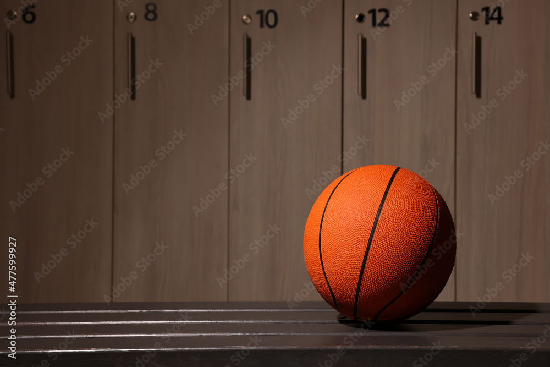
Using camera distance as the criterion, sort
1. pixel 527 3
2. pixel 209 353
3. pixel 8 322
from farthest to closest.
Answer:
pixel 527 3 > pixel 8 322 > pixel 209 353

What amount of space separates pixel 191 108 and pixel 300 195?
681mm

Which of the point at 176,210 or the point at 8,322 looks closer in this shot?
the point at 8,322

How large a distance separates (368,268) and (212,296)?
2.73 meters

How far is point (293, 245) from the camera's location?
167 inches

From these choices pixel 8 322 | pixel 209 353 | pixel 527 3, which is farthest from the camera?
pixel 527 3

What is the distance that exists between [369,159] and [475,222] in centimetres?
58

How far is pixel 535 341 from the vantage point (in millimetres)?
1589

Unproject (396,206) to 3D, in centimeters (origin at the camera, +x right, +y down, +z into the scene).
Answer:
(23, 4, 164)

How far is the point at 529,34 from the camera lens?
13.3 feet

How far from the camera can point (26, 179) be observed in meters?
4.23

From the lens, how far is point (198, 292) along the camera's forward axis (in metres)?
4.27

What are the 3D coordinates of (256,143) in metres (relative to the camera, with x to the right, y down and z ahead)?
(-0.09, -0.20, 4.23)

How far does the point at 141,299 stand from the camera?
14.0 feet

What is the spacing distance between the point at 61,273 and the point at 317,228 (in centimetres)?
280

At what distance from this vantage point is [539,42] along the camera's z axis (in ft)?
13.3

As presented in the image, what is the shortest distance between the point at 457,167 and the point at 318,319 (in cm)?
240

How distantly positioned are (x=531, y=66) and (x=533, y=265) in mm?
937

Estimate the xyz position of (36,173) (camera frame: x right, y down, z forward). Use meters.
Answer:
(-1.17, -0.05, 4.23)

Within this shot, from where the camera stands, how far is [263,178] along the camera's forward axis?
424cm

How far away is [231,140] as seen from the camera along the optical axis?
13.9 feet

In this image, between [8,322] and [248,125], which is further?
[248,125]
